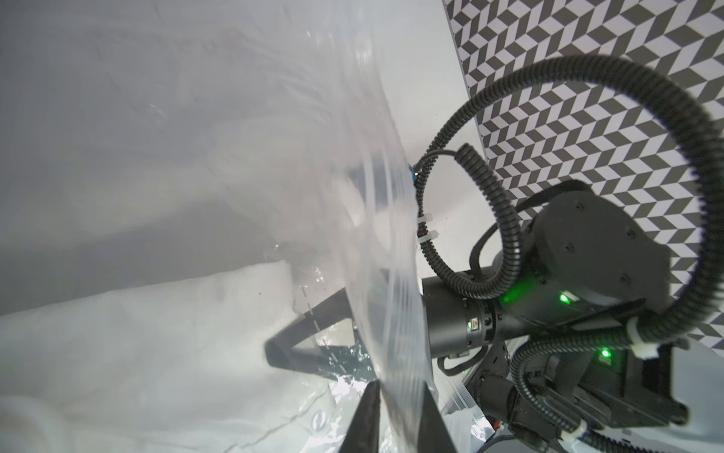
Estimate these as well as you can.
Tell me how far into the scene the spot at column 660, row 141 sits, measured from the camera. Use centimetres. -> Around 38.9 centimetres.
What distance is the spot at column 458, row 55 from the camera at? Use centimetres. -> The depth is 51.3 centimetres.
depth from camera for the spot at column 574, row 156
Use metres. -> Close to 0.472 metres.
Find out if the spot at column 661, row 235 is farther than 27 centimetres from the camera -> Yes
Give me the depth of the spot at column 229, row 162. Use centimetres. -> About 24.9 centimetres from the camera.
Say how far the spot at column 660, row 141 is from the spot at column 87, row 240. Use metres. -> Somewhere around 0.701 metres.
